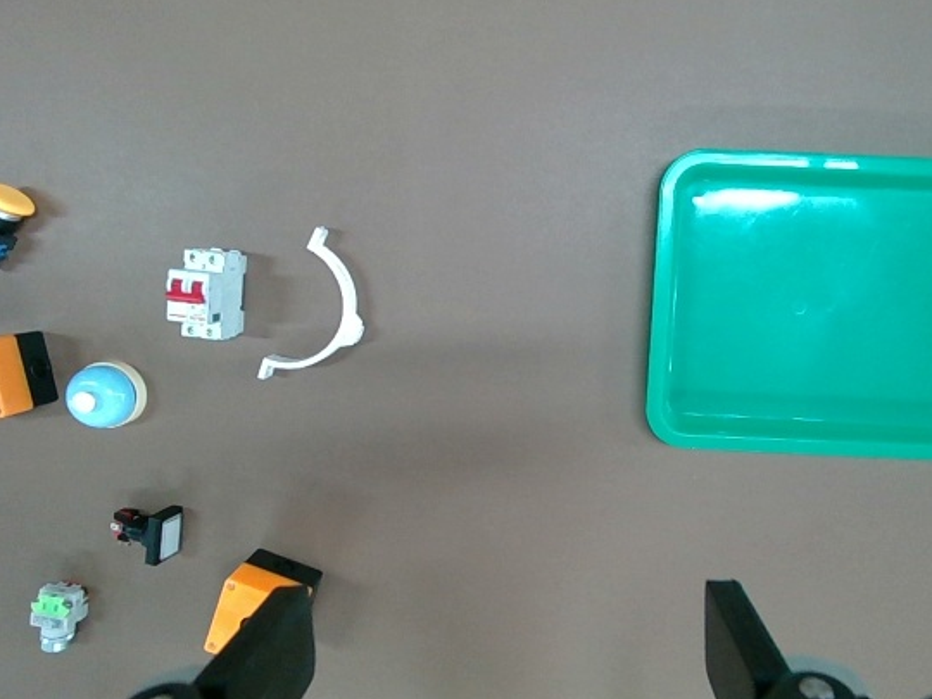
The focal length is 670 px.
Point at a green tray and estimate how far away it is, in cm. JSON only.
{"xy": [846, 297], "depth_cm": 60.6}
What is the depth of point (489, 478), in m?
0.65
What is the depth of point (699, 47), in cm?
57.6
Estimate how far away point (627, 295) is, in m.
0.61
